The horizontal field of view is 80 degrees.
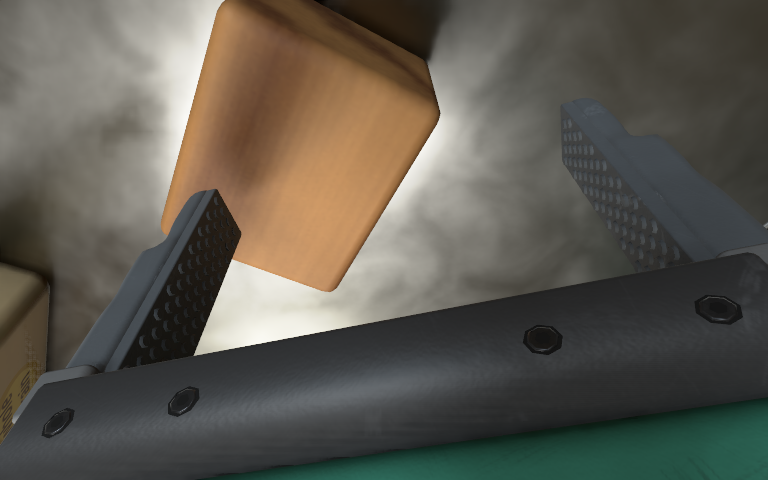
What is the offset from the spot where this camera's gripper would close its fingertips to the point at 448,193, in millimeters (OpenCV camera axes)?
(34, -3, 96)

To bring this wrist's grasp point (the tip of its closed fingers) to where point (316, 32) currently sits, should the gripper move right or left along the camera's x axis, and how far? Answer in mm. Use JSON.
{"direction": "left", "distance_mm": 23}

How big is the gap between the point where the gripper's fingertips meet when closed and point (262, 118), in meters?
0.048

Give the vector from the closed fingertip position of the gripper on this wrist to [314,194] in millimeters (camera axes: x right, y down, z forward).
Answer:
(-27, 4, 26)

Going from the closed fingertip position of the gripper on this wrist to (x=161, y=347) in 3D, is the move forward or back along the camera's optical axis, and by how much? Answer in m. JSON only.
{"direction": "back", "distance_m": 0.041}

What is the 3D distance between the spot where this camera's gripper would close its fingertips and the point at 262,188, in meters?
0.053

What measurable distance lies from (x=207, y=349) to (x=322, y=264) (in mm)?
171

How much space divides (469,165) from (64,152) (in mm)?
204

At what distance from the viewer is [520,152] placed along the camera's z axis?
0.233 m

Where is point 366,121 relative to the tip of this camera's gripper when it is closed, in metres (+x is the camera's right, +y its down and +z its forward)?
(-0.007, -0.019, 0.008)

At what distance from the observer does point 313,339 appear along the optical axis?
0.226 ft

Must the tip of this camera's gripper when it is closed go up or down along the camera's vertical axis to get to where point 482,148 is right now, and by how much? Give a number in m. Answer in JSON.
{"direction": "up", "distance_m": 0.024}

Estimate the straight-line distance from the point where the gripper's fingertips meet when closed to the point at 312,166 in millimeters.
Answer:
33

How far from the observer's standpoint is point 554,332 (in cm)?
5.9

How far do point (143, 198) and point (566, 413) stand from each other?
0.251 m

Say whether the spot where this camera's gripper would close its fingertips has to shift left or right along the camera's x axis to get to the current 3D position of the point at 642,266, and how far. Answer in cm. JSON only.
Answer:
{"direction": "right", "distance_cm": 5.6}

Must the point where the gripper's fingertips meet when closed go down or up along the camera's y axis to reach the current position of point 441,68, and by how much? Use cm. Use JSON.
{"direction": "up", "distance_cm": 5.6}

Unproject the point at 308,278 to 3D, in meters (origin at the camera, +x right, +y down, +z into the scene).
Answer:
(-0.033, 0.017, 0.203)

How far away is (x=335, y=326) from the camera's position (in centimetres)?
30.9

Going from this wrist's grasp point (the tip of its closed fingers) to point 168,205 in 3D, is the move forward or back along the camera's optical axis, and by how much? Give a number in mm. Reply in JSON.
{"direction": "forward", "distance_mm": 30}
